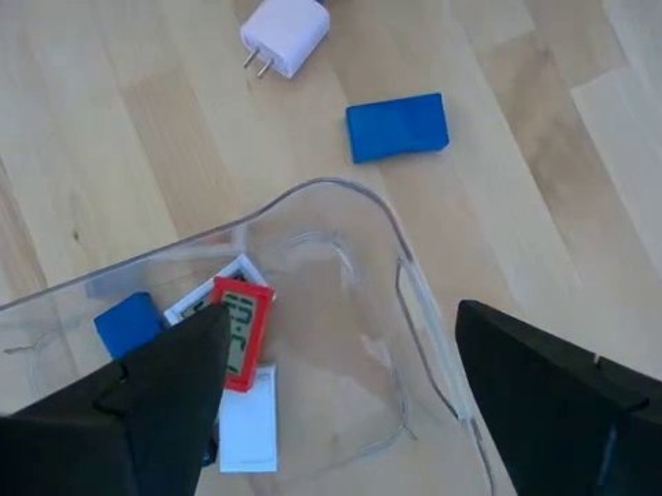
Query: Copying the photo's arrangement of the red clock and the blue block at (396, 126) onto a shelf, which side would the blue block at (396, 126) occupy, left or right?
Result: right
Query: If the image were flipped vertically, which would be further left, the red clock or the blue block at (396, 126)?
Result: the red clock
